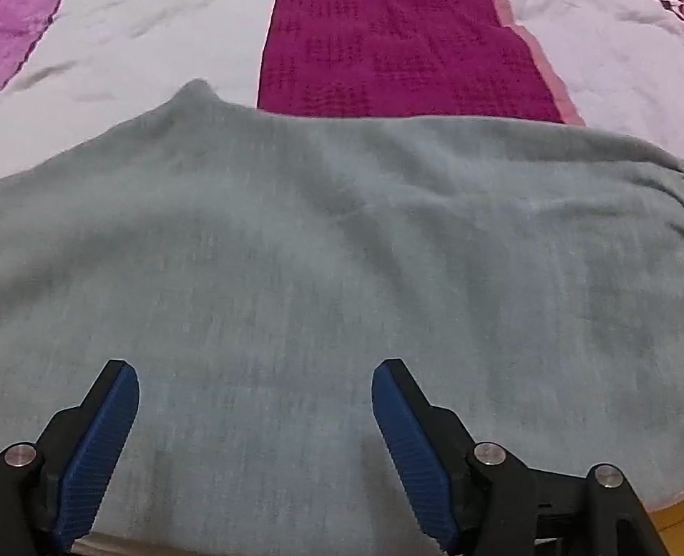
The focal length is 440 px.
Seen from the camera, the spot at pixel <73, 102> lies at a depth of 0.255 meters.
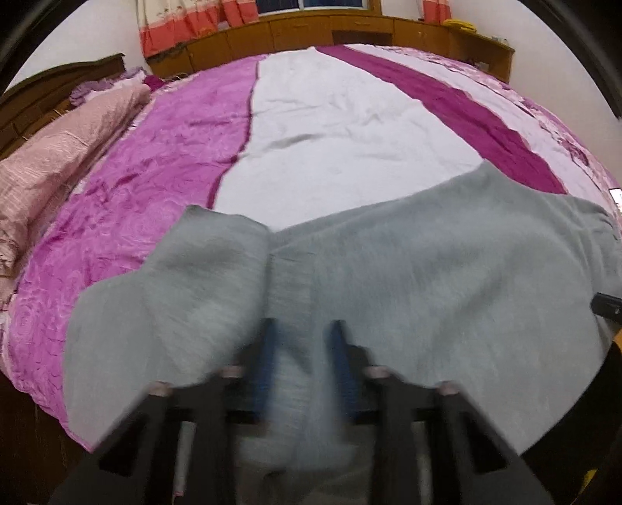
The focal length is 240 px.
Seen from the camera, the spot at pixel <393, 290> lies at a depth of 0.121 meters.
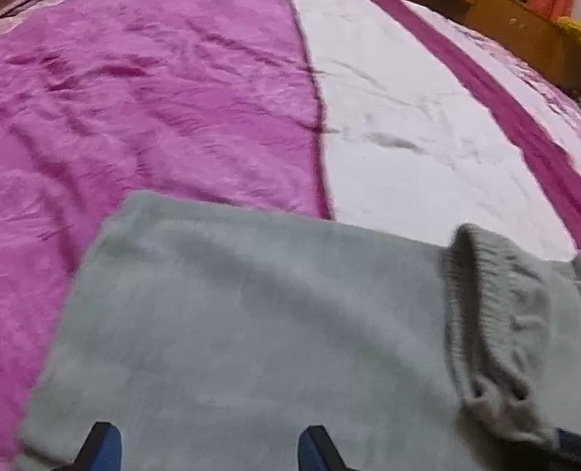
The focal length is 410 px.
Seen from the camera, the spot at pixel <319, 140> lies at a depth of 0.325 meters.
